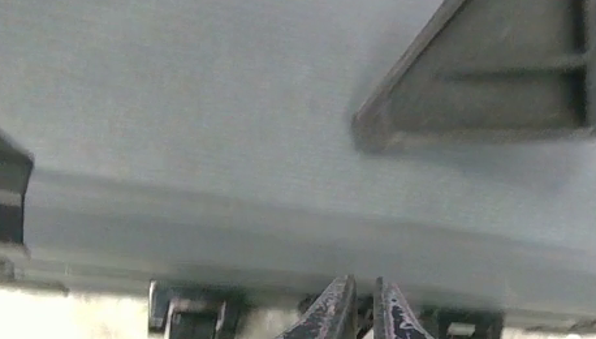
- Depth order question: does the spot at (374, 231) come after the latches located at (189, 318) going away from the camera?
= nope
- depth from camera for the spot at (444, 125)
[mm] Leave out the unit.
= 187
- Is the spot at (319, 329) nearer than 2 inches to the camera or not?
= nope
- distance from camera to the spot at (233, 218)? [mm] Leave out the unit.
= 188
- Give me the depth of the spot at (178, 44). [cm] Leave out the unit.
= 20.2
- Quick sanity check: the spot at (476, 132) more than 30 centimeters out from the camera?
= nope
